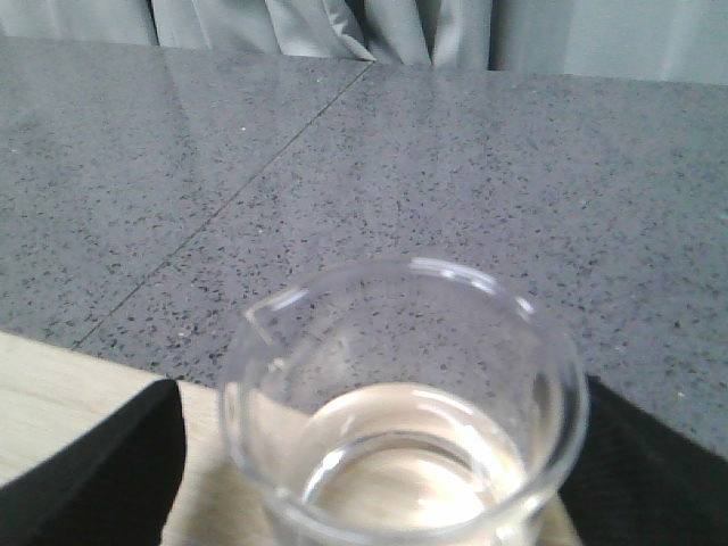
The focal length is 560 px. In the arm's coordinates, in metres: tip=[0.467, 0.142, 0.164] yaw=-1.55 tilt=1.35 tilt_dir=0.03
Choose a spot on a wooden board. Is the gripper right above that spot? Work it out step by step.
Wooden board: pixel (57, 391)
Spot straight below the gripper: (377, 475)
Error right in the picture: about -0.086 m
Error up in the picture: about 0.032 m
Picture right, in the arm's axes = (cos(yaw), sin(yaw)) = (cos(-1.55), sin(-1.55)) = (0.021, -1.000)
Picture up, in the arm's axes = (-sin(yaw), cos(yaw)) = (1.000, 0.021)
Move = error right * picture right + error up * picture up = -0.086 * (0.021, -1.000) + 0.032 * (1.000, 0.021) = (0.030, 0.087) m
Goal = tip + move = (0.467, 0.142) + (0.030, 0.087) = (0.497, 0.229) m
Length of the move = sqrt(0.030^2 + 0.087^2) = 0.092 m
Lined up (within 0.02 m)? 0.092 >= 0.02, so no
